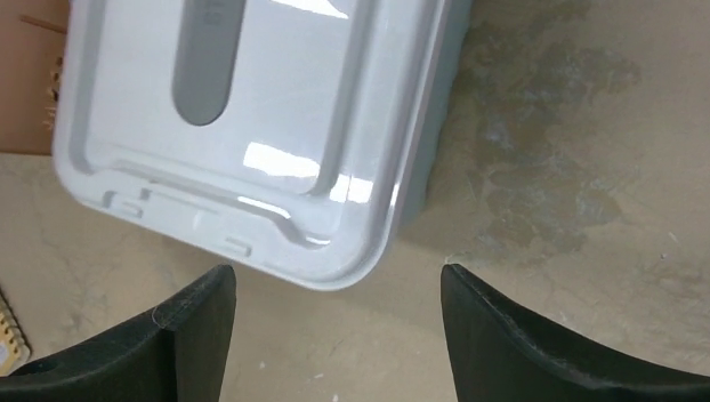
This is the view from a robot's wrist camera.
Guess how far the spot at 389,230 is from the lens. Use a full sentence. The distance from the camera to the spot at 389,230 is 21.5cm.
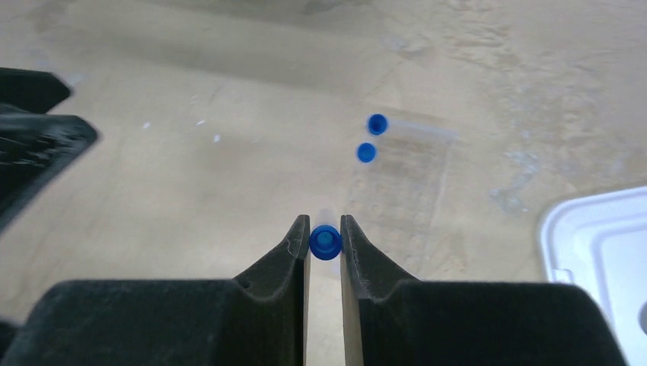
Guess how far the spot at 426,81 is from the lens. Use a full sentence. The distance from the camera to the spot at 426,81 is 29.7cm.
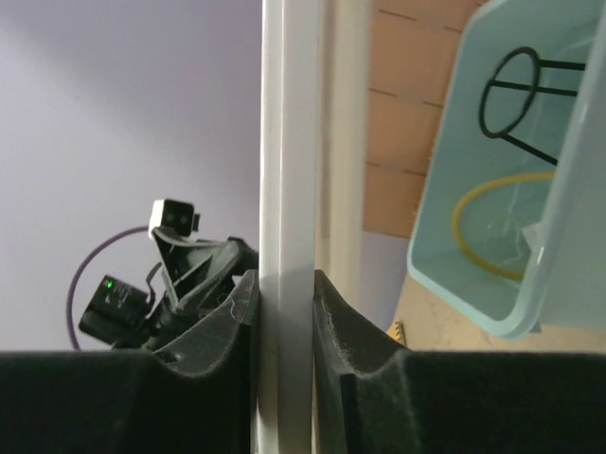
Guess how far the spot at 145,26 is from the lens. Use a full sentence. The distance from the camera to the spot at 145,26 is 74.2cm.
